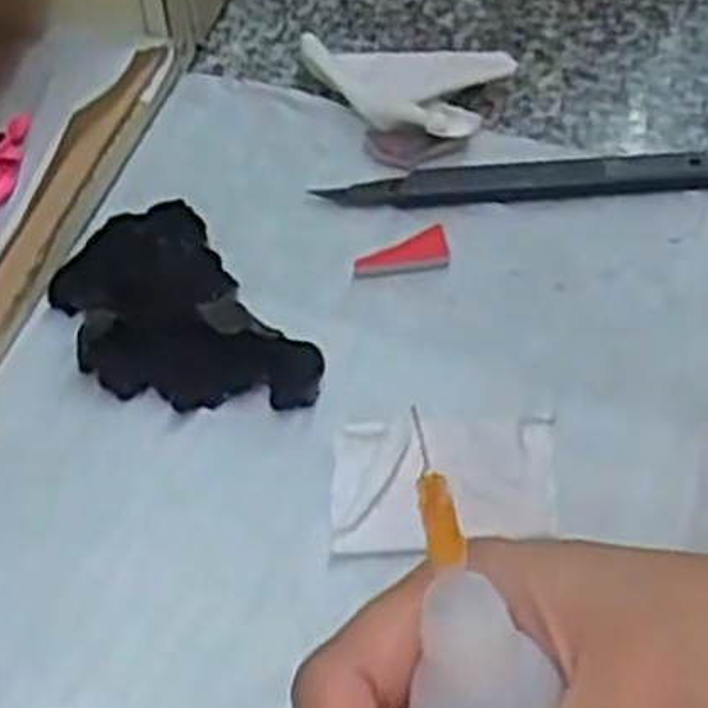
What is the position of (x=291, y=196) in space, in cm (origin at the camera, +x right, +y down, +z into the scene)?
(-2.3, -5.7, 44.6)

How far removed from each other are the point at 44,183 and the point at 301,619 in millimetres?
184

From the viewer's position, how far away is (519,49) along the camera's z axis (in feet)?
1.67

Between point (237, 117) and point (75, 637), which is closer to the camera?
point (75, 637)

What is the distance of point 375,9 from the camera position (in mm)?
529

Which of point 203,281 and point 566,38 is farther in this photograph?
point 566,38

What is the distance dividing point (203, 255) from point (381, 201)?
68 mm

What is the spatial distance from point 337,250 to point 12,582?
15.8 centimetres

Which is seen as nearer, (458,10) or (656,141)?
(656,141)

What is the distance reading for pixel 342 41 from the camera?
517 millimetres

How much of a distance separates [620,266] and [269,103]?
0.15 m

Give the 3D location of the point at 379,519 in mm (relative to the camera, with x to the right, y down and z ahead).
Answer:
(7, 47, 352)

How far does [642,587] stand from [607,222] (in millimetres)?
228

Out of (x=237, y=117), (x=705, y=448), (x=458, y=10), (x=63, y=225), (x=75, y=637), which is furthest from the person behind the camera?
(x=458, y=10)

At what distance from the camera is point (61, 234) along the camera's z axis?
429mm

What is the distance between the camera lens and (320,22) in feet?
1.72

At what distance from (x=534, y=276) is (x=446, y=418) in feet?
0.25

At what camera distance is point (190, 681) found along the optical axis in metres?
0.32

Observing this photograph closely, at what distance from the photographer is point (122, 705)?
320 mm

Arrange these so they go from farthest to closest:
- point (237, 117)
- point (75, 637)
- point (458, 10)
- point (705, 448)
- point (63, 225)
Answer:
point (458, 10), point (237, 117), point (63, 225), point (705, 448), point (75, 637)

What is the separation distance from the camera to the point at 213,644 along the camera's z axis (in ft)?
1.08

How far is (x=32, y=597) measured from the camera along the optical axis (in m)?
0.34

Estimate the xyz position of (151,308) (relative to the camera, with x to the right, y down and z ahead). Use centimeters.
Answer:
(-6.4, -1.4, 38.7)
